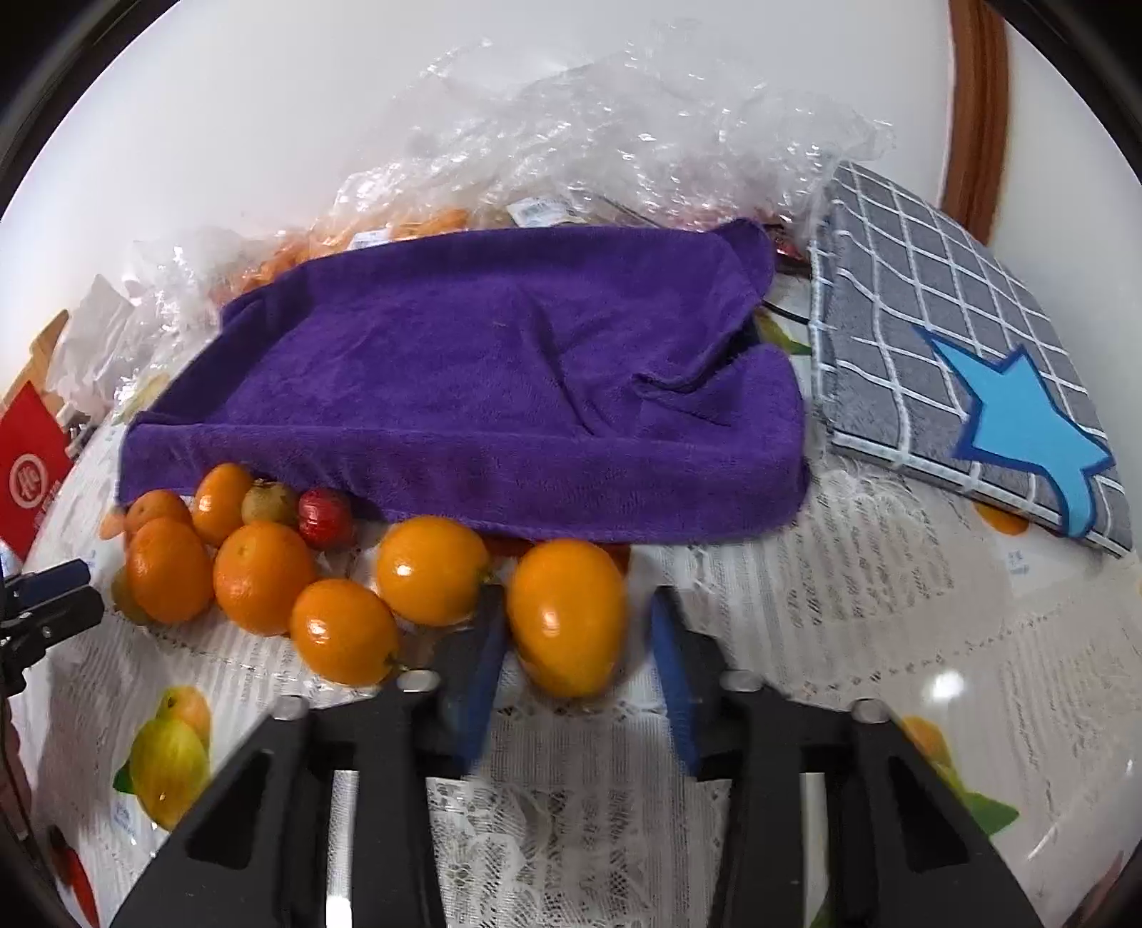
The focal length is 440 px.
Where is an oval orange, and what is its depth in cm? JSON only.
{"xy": [567, 613], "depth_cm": 9.9}
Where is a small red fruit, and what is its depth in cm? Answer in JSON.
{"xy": [325, 515], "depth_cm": 13.4}
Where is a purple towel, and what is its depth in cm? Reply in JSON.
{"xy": [465, 385], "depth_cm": 19.6}
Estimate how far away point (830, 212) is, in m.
0.221
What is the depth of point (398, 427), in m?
0.182
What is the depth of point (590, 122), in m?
0.274
